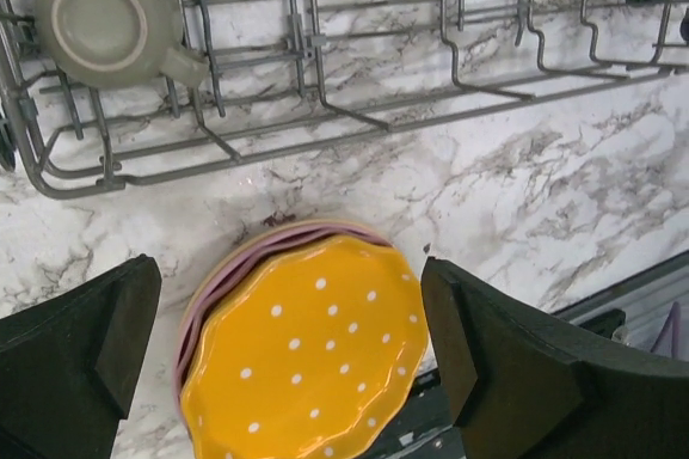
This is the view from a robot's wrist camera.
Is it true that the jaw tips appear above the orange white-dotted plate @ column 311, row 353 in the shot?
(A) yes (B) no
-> (A) yes
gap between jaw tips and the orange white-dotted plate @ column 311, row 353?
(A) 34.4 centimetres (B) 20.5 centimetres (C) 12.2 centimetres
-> (B) 20.5 centimetres
